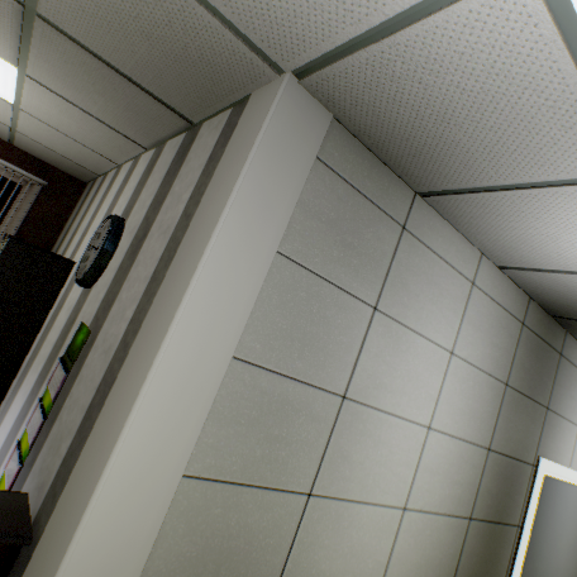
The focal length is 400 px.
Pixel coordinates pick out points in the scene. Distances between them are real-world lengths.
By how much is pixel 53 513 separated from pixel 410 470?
1880 mm

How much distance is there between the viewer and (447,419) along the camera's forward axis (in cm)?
271

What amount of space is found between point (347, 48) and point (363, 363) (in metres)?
1.50

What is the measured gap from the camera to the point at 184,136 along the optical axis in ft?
8.79

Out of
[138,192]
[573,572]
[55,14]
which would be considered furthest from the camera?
[573,572]

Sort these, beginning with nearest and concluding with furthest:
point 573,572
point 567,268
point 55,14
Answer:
point 55,14 < point 567,268 < point 573,572

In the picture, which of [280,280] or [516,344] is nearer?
[280,280]

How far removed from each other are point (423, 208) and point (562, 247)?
2.51ft

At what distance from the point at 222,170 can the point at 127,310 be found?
874 mm

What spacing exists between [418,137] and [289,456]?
157cm

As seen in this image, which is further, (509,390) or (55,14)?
(509,390)

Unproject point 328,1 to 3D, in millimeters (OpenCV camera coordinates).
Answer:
(129, -931, 1240)

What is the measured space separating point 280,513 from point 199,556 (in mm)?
399

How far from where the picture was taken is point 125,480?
1.49 m

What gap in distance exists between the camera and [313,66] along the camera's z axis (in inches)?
62.2

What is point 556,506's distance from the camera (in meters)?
3.87

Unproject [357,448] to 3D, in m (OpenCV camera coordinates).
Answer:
(0.37, 0.84, 2.23)

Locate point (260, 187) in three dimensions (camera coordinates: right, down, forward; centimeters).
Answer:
(-12, -42, 166)

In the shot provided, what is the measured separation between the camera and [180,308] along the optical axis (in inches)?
60.2

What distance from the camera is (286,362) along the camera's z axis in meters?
1.88

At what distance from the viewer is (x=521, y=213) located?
2034 millimetres

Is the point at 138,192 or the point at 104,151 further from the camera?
the point at 104,151

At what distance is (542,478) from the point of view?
11.8 ft
